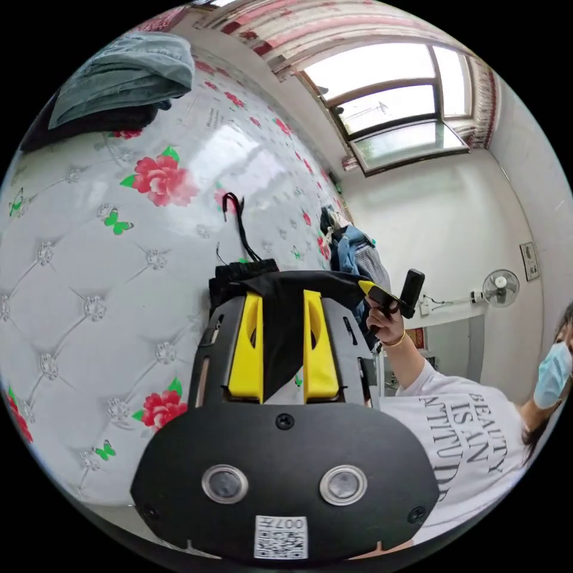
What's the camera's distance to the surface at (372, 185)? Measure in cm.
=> 201.8
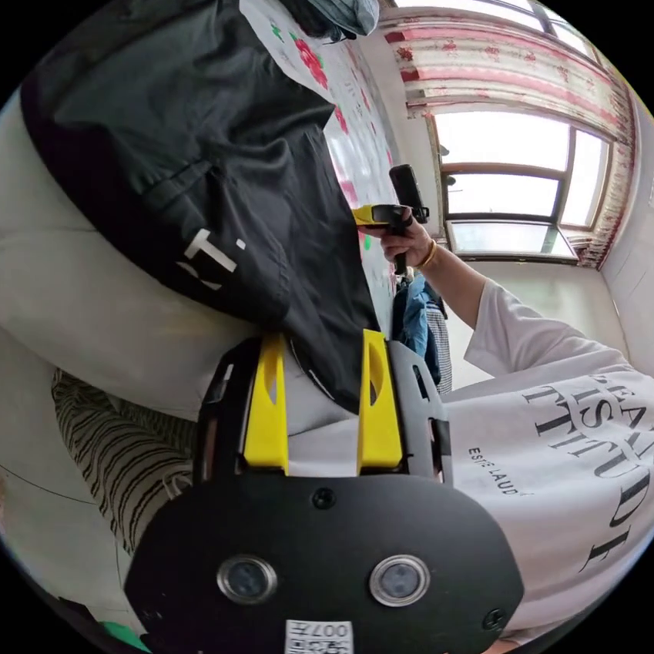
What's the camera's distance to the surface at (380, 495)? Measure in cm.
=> 4.5
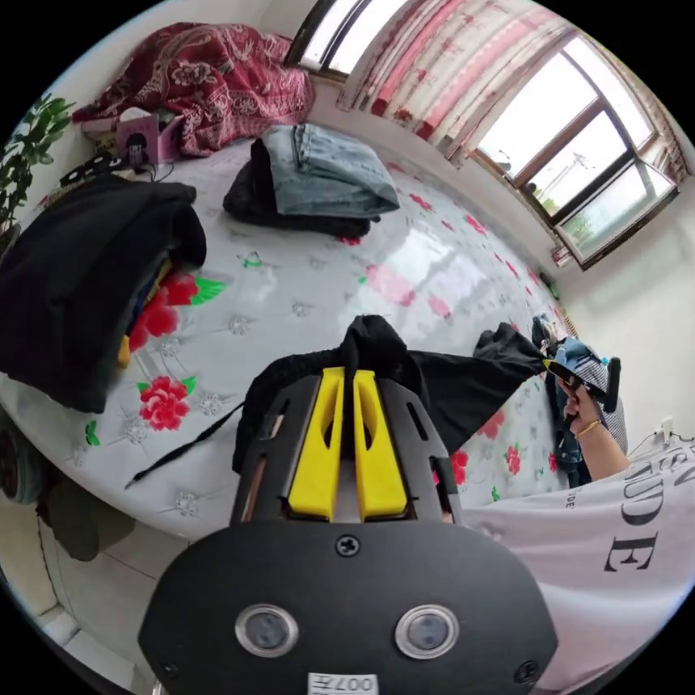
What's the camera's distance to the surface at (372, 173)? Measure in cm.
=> 53.8
